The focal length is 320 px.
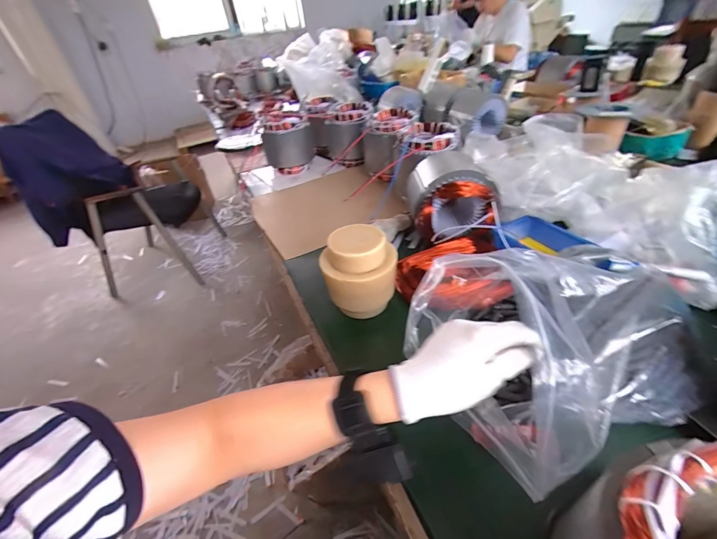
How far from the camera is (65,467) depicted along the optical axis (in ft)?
0.620

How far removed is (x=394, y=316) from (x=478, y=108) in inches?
37.23

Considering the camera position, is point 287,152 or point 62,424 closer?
point 62,424

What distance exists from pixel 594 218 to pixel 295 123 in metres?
0.863

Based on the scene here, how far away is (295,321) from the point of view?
163.9 centimetres

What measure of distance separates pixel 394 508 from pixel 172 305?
2.058 meters

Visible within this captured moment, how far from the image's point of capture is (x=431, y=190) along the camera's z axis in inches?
23.28

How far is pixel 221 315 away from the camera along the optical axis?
186.1cm

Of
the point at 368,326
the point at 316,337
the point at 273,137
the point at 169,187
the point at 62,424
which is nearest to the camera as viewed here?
the point at 62,424

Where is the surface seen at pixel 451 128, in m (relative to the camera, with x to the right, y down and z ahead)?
(0.219, -0.330, 0.764)

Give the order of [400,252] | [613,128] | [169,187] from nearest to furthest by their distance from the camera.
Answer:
[400,252], [613,128], [169,187]

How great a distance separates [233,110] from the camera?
2.074m

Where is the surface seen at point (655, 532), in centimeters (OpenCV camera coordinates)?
(14.3, 12.7, 15.7)

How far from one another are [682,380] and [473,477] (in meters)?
0.252

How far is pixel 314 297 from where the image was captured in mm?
598

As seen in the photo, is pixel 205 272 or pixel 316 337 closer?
pixel 316 337

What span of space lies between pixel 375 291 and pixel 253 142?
4.051ft

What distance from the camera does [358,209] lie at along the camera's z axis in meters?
0.875

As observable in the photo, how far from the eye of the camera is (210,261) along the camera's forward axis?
2253mm

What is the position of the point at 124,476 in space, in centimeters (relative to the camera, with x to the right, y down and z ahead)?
(-15.4, 13.6, 21.4)

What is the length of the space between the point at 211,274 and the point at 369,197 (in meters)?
1.622

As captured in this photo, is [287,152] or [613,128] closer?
[613,128]

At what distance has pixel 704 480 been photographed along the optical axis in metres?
0.191
